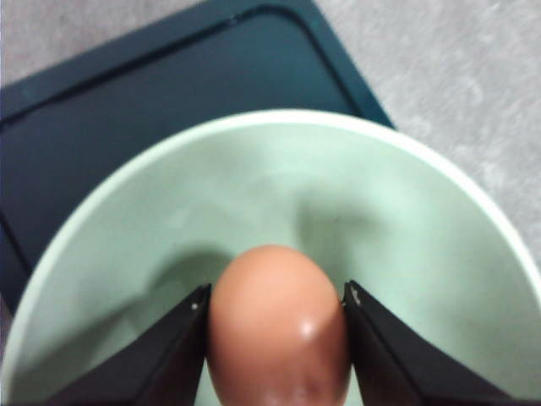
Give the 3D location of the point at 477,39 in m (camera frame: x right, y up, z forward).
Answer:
(0.098, 0.082, 0.193)

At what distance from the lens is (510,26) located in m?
0.20

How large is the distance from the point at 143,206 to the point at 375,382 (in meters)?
0.08

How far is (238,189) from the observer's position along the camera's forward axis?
0.428 feet

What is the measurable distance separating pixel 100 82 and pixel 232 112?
5.5 centimetres

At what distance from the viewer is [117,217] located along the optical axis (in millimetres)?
105

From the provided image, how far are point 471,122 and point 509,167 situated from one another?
27 millimetres

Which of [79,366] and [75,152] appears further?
[75,152]

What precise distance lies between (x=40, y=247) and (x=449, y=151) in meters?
0.17

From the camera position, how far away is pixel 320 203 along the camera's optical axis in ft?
0.45

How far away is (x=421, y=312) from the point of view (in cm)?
13.0

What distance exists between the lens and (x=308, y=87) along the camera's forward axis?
0.570 feet

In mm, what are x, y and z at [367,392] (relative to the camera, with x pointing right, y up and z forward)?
(22, -50, 101)

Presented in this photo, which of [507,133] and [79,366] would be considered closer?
[79,366]

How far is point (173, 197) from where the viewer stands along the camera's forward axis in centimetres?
11.7

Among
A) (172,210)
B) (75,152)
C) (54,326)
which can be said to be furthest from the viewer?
(75,152)

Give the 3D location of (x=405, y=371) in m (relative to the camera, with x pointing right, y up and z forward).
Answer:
(0.025, -0.034, 0.077)

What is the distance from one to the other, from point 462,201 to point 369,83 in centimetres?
9.2

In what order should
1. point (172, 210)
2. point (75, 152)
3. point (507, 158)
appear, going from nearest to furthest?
point (172, 210) → point (75, 152) → point (507, 158)

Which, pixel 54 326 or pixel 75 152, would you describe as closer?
pixel 54 326

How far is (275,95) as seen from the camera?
0.17 m

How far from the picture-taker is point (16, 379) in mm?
87

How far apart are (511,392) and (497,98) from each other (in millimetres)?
139
